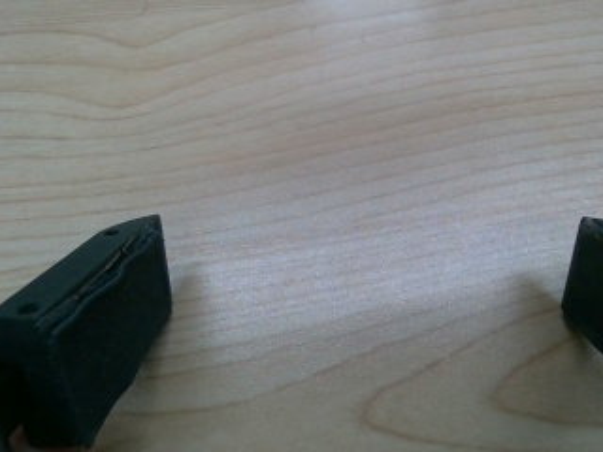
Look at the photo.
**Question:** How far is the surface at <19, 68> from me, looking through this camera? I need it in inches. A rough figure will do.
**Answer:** 6

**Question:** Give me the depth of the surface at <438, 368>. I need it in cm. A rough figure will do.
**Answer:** 10

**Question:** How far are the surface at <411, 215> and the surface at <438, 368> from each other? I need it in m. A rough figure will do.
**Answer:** 0.04

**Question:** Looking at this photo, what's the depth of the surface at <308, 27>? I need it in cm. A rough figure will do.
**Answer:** 15

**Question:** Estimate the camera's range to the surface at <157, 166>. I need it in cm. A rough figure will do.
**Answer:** 13

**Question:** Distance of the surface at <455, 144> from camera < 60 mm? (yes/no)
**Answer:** no

